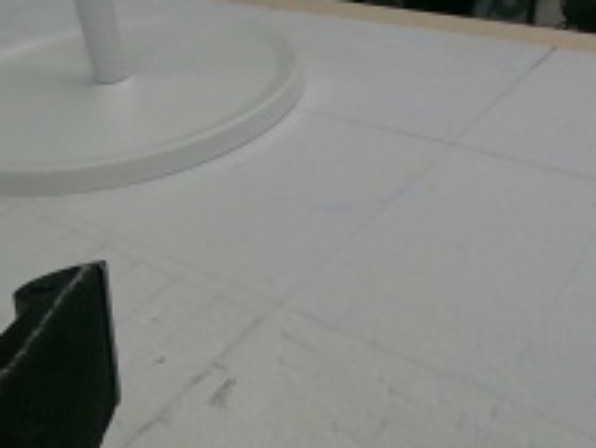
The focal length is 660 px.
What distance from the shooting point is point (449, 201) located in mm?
256

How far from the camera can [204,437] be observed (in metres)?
0.172

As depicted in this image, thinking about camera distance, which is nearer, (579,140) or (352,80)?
(579,140)

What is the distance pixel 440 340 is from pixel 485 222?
65 mm

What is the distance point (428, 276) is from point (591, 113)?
5.68 inches

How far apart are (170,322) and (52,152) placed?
0.126 meters

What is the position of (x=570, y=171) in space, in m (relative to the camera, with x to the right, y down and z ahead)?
(0.109, -0.021, 0.268)

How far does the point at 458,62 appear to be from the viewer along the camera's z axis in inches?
14.58

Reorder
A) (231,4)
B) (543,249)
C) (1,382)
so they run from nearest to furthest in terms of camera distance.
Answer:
1. (1,382)
2. (543,249)
3. (231,4)

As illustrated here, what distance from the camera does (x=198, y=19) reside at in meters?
0.439

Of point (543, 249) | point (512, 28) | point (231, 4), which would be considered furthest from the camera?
point (231, 4)

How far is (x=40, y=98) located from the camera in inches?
13.80

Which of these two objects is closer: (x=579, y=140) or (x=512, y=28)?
(x=579, y=140)

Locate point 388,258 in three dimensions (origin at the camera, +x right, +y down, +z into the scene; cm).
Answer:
(3.1, 1.2, 22.9)

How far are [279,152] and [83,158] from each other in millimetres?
86

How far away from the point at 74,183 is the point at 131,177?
2.5cm

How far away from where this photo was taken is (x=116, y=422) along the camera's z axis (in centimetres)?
17.8

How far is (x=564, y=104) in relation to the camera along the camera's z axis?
0.318 metres

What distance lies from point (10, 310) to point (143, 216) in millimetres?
65

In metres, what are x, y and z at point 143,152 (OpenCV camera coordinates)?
(-0.067, -0.030, 0.288)

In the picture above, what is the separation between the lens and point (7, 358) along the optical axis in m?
0.071

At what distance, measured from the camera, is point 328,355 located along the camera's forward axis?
7.59 inches
